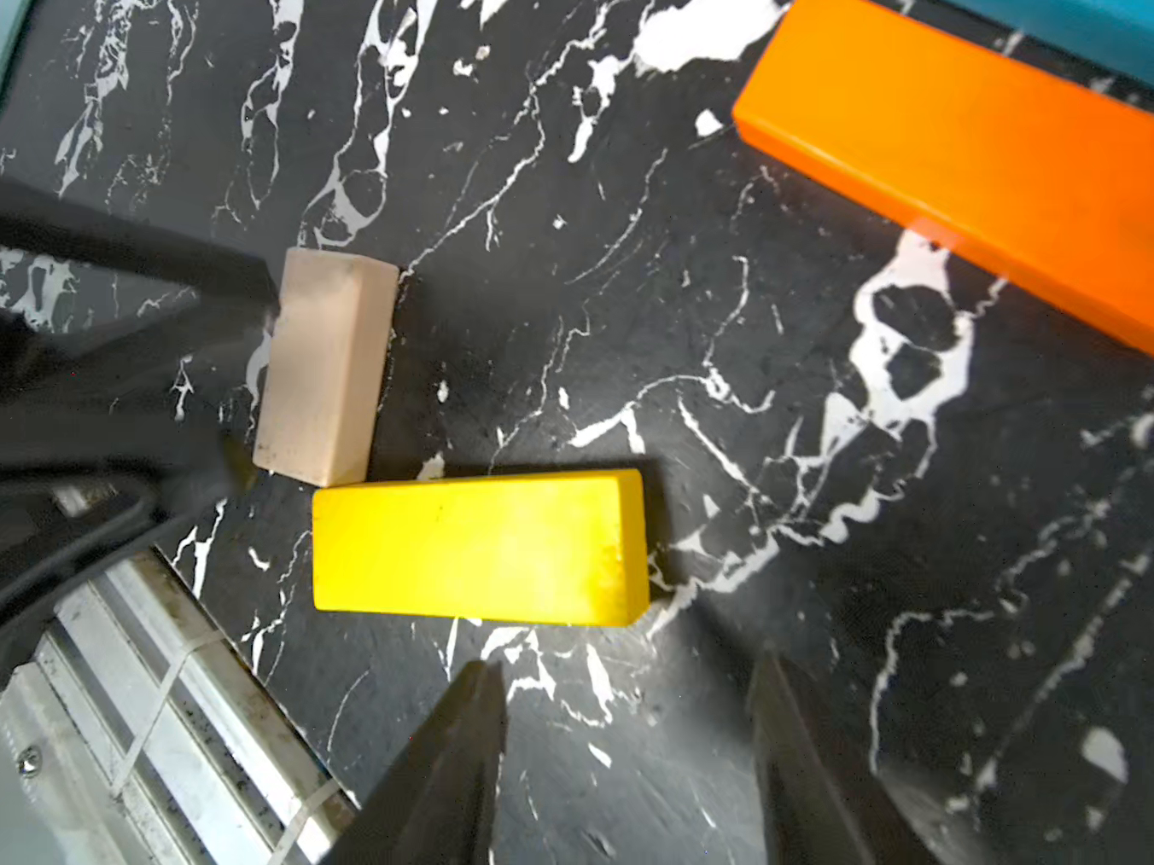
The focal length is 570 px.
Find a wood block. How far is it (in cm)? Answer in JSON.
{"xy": [338, 294], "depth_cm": 15.6}
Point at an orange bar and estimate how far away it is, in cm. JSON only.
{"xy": [1134, 219], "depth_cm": 9.5}
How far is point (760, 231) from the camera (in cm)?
13.1
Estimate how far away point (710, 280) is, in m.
0.13
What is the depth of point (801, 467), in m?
0.12
